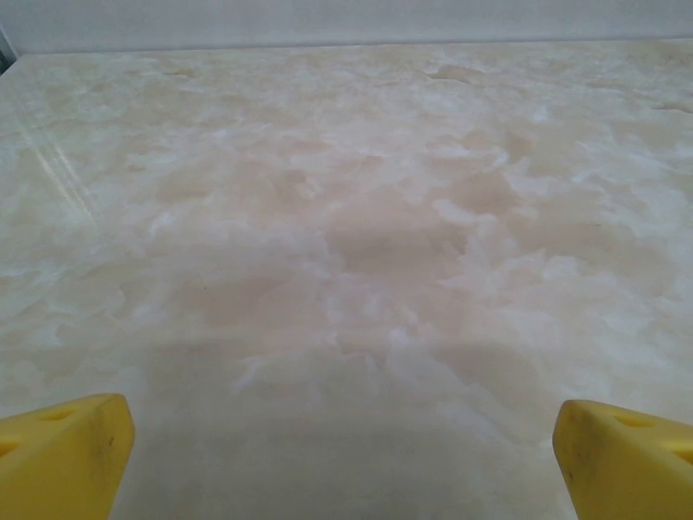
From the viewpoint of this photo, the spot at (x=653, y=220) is nine inches away.
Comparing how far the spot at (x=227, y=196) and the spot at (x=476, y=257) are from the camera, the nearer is the spot at (x=476, y=257).
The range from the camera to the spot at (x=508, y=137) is eleven inches.
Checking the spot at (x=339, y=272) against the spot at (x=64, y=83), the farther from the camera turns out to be the spot at (x=64, y=83).
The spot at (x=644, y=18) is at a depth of fifteen inches.
